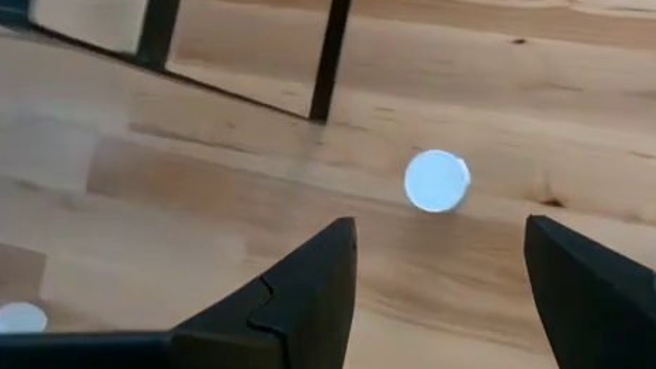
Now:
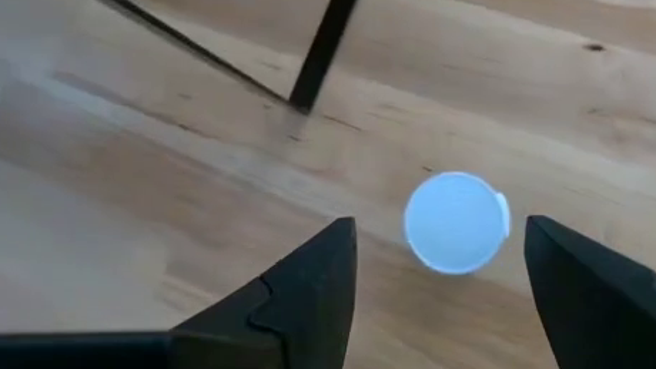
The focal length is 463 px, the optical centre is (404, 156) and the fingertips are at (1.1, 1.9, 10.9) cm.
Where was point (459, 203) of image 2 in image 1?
[436, 168]
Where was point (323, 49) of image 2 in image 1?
[326, 74]
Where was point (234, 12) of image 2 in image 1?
[254, 58]
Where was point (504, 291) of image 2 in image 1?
[478, 220]
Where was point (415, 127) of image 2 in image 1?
[403, 120]
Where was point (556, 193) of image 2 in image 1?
[507, 150]
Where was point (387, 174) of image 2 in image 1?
[388, 157]
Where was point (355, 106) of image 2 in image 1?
[357, 112]
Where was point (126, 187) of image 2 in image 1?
[203, 200]
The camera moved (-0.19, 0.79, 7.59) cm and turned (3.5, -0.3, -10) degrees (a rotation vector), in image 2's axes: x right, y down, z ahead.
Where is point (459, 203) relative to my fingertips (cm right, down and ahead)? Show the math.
Same point in image 1: (436, 168)
Lens distortion: small
Without the rotation = (436, 168) rotated by (-3.5, 0.3, 10) degrees = (434, 202)
Disparity in x = 434 - 459 = -25 px
Pixels from centre = 434 - 404 = 30 px
Depth = (focal length * move right - pixels from centre * move ahead) / disparity = (463 * (-0.19) - 30 * 7.59) / (-25) = (-87.97 - 227.7) / (-25) = -315.67 / (-25) = 12.6 cm
Right of the camera = (x - centre x) * depth / focal length = (459 - 404) * 12.6 / 463 = 1.5 cm
Down from the camera = (y - centre y) * depth / focal length = (203 - 156) * 12.6 / 463 = 1.3 cm
From the fingertips = (right, down, depth) - fingertips = (1.5, 1.3, 12.6) - (1.1, 1.9, 10.9) = (0.4, -0.6, 1.7) cm
Is that point where the fingertips would close? no
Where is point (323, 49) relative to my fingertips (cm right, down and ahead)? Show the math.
Same point in image 1: (326, 74)
Lens distortion: small
Without the rotation = (326, 74) rotated by (-3.5, 0.3, 10) degrees = (342, 91)
Disparity in y = 91 - 49 = 42 px
Pixels from centre = 91 - 156 = -65 px
Depth = (focal length * move down - pixels from centre * move ahead) / disparity = (463 * 0.79 - (-65) * 7.59) / 42 = (365.77 - (-493.35)) / 42 = 859.12 / 42 = 20.5 cm
Right of the camera = (x - centre x) * depth / focal length = (323 - 404) * 20.5 / 463 = -3.6 cm
Down from the camera = (y - centre y) * depth / focal length = (49 - 156) * 20.5 / 463 = -4.7 cm
From the fingertips = (right, down, depth) - fingertips = (-3.6, -4.7, 20.5) - (1.1, 1.9, 10.9) = (-4.7, -6.6, 9.6) cm
Is that point where the fingertips would close? no
